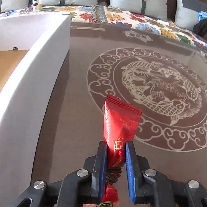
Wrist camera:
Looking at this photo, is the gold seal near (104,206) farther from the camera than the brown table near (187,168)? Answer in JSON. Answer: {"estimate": false}
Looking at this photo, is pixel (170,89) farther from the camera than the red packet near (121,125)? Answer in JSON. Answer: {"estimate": true}
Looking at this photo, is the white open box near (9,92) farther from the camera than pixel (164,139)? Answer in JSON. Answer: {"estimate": false}
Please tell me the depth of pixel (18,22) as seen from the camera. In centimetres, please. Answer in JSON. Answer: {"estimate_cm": 26}
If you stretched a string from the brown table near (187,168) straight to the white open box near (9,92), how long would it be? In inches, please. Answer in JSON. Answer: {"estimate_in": 10}
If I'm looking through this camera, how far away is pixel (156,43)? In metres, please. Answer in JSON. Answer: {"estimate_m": 0.47}
